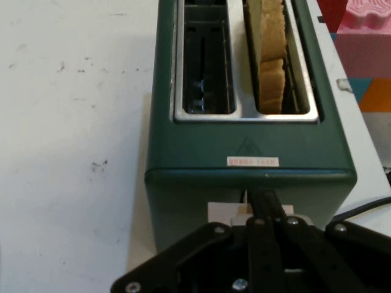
Depth to the toaster near (244, 147), please. Measure in centimetres. 22.8 centimetres
Depth to the point at (91, 233), please. Measure in centimetres. 37.3 centimetres
Depth to the bread near (272, 55), please. Measure in centimetres. 23.2 centimetres
